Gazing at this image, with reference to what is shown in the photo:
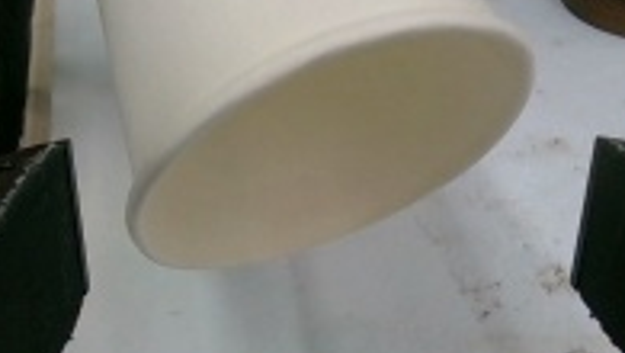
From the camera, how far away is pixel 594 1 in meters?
0.368

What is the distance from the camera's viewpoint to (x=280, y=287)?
243mm

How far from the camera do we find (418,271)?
24.5 centimetres

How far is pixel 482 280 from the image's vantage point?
23.9 centimetres

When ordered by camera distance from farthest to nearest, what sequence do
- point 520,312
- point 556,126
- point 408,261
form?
point 556,126 > point 408,261 > point 520,312

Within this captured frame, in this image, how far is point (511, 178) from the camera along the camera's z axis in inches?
11.02

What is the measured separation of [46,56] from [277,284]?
0.226m

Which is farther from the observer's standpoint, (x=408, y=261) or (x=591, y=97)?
(x=591, y=97)

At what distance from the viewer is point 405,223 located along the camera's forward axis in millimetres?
263

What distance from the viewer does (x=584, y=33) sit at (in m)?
0.362

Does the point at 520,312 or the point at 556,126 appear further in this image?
the point at 556,126

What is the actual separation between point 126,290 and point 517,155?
0.164m

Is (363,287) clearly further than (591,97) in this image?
No

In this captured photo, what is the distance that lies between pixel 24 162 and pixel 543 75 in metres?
0.285

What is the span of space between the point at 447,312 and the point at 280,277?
0.193 feet

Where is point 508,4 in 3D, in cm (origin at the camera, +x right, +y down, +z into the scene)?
(10.6, -9.3, 39.3)

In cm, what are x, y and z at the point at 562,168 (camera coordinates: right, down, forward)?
(9.9, -0.3, 28.2)

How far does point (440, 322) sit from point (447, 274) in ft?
0.069

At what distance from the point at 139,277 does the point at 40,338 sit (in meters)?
0.165

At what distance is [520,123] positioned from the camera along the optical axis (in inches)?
12.08

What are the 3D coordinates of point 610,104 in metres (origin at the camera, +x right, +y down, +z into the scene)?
(0.130, -0.031, 0.313)

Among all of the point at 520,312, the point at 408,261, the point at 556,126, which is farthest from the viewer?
the point at 556,126

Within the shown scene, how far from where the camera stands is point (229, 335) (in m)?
0.227
